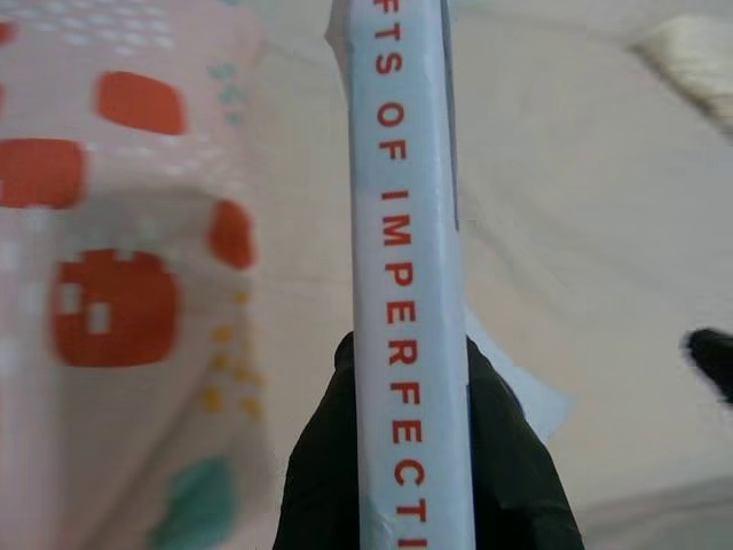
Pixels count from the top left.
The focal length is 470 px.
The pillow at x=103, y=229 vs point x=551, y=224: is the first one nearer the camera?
Yes.

